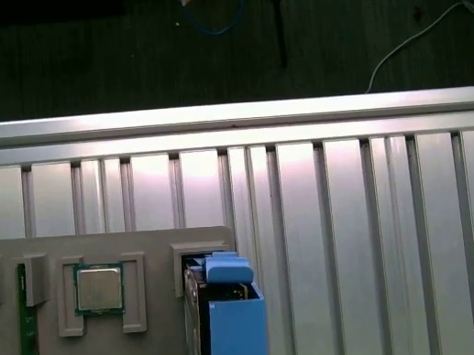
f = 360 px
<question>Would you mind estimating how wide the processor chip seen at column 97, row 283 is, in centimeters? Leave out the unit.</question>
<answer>3.4</answer>
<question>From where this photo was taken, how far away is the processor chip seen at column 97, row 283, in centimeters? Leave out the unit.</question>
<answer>26.5</answer>
